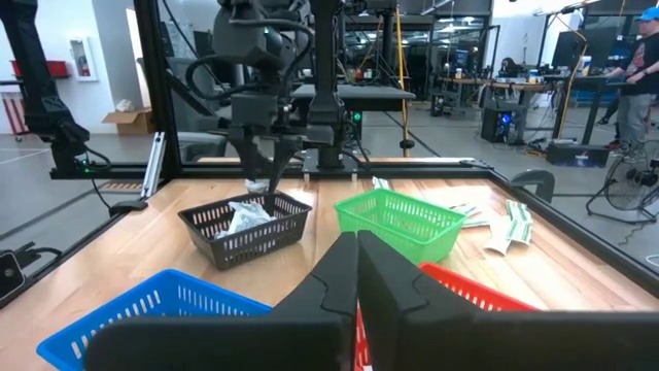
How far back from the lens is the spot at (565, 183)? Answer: 291.2 centimetres
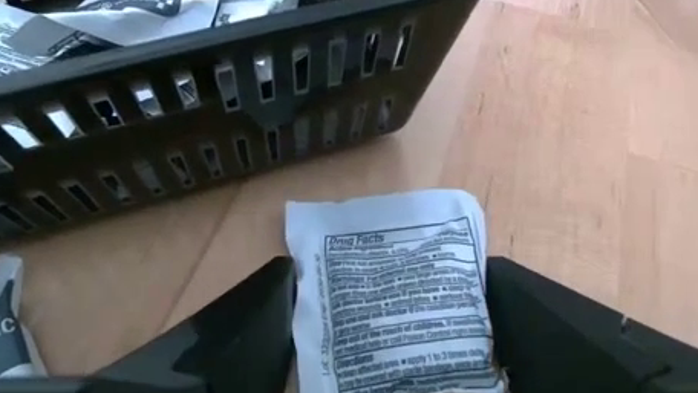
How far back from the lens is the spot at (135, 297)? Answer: 11.0 centimetres
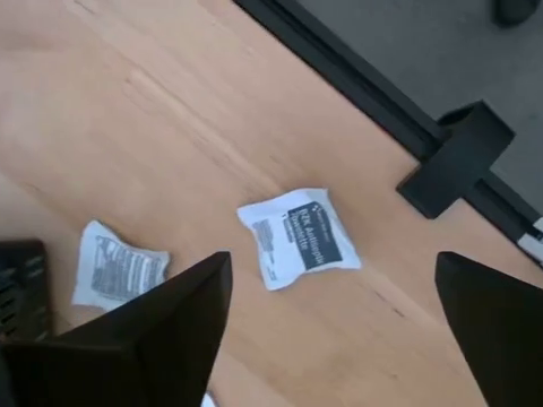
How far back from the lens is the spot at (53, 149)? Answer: 21.5 centimetres
